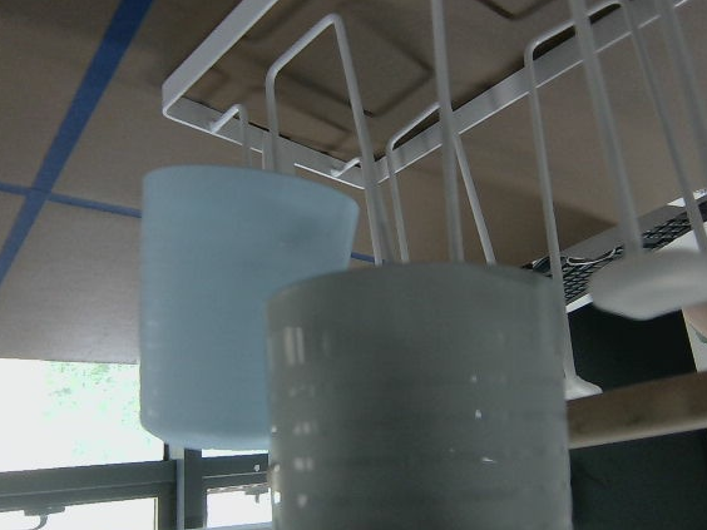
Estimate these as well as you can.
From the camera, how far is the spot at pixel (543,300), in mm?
116 millimetres

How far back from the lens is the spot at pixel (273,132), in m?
0.238 metres

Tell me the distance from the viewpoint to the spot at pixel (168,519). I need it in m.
2.012 metres

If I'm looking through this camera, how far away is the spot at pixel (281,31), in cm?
24.0 centimetres

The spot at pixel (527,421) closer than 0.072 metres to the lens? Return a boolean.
false

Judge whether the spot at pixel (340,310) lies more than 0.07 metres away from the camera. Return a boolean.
true

